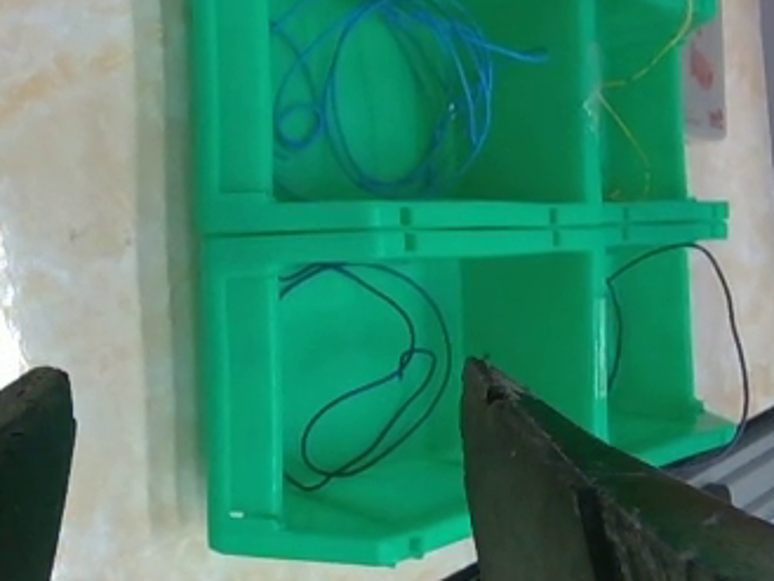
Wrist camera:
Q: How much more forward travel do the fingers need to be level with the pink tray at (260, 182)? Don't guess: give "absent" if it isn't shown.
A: absent
